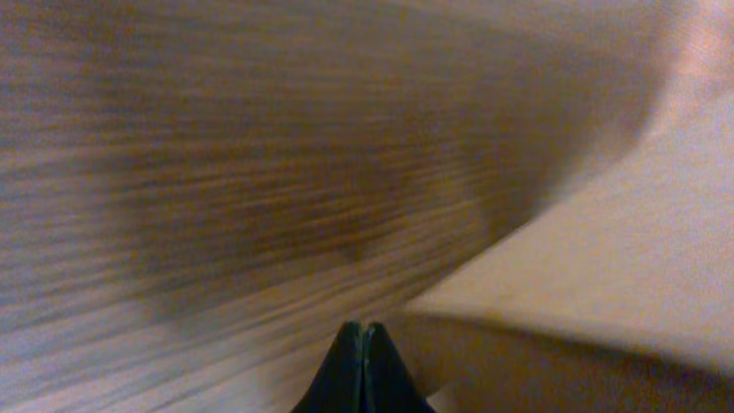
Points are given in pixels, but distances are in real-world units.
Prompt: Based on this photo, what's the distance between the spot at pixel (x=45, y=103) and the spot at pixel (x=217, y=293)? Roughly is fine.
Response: 5 cm

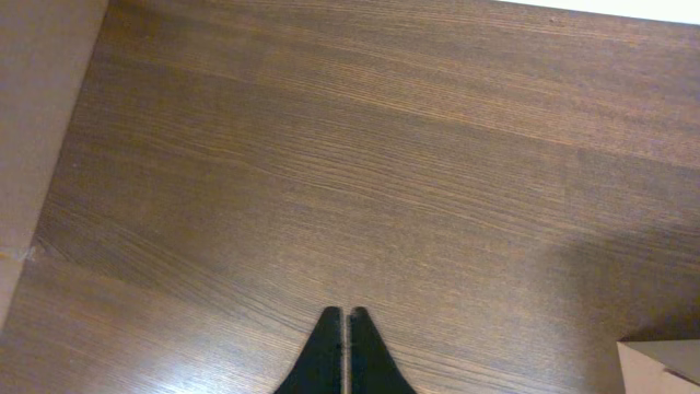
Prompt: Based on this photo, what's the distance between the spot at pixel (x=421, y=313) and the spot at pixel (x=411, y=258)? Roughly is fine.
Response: 6 cm

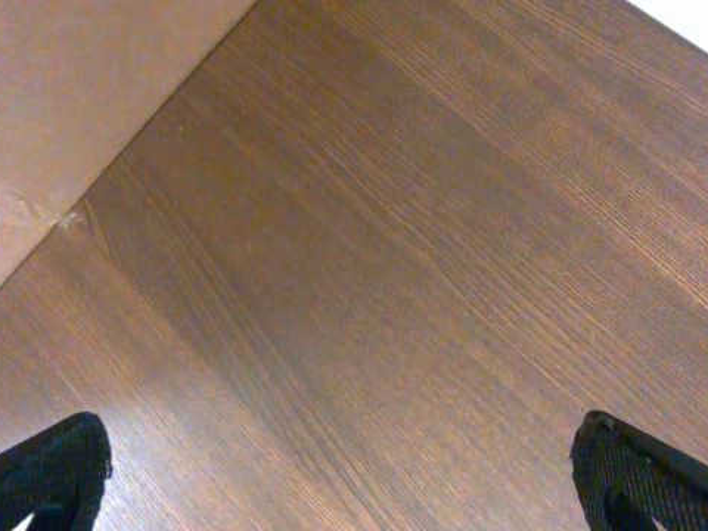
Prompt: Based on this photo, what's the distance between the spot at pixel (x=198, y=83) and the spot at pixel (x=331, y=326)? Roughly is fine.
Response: 24 cm

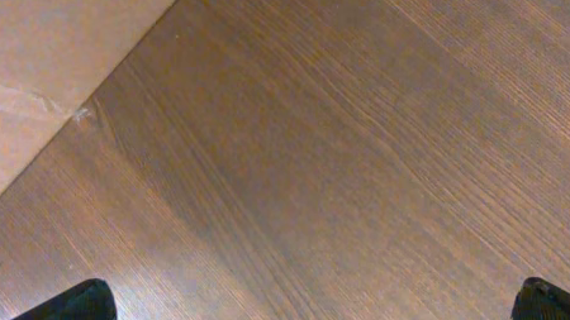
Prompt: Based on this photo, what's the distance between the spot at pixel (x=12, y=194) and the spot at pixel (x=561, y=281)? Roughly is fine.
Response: 52 cm

